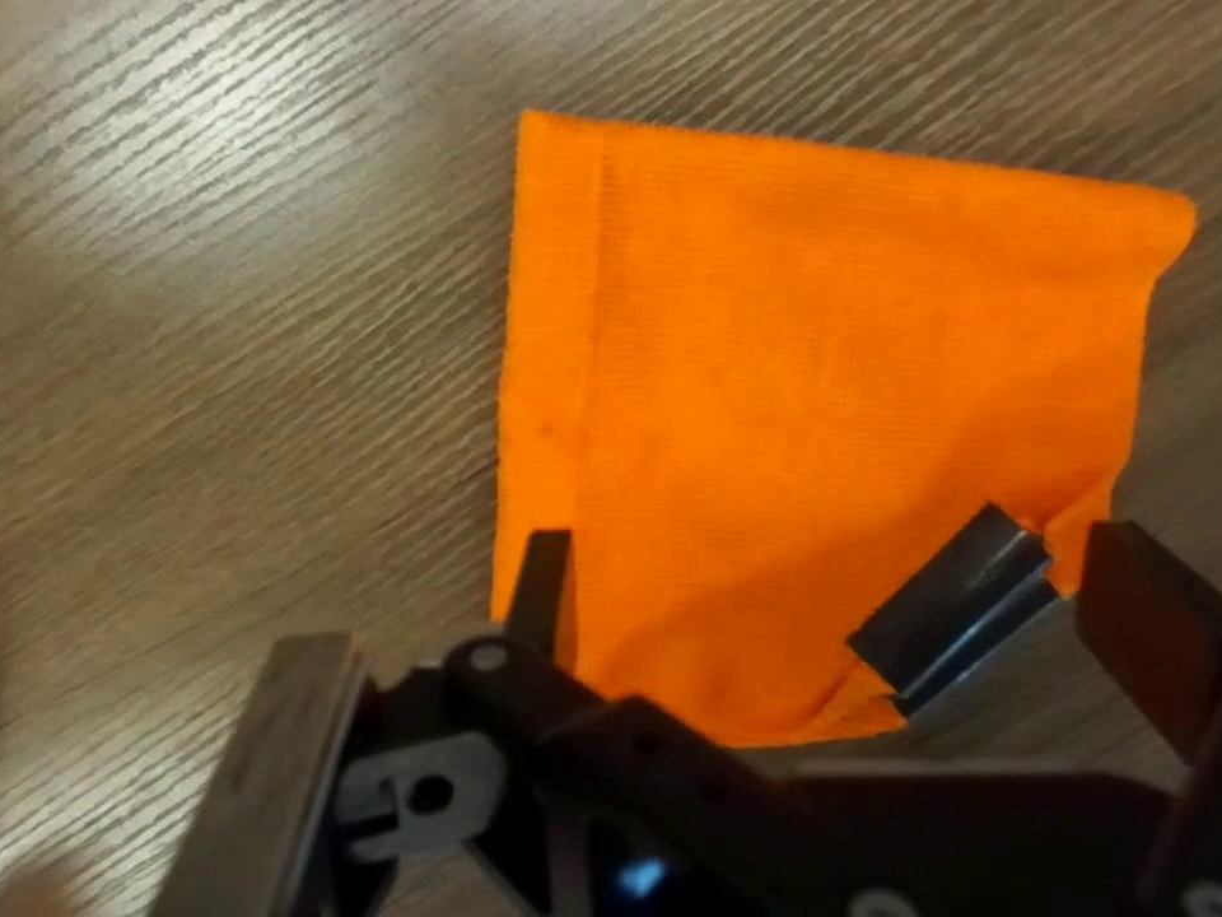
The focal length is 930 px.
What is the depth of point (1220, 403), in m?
0.246
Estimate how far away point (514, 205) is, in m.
0.224
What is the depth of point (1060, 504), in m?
0.246
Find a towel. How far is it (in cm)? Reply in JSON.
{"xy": [819, 369], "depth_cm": 23.3}
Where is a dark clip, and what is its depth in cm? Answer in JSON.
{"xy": [955, 609], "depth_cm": 23.6}
